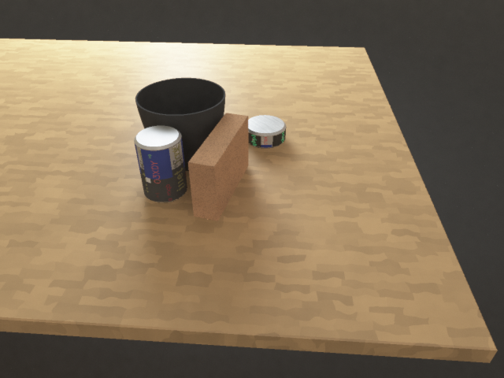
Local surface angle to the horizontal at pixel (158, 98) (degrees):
82
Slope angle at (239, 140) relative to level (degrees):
90
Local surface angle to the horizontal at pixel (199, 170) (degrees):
90
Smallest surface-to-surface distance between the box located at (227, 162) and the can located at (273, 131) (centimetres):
6.3
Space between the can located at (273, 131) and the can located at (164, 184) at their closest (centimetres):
17.2
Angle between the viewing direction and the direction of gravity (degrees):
53
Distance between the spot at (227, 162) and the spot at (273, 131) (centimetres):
20.2
